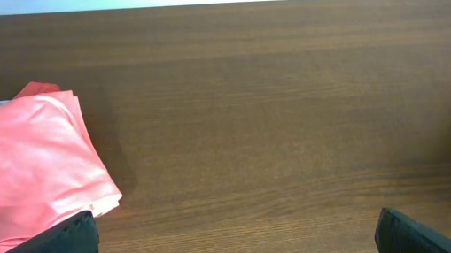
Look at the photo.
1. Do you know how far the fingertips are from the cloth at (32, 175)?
about 294 mm
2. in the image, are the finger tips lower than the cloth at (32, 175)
yes
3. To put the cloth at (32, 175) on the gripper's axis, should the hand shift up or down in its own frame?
down
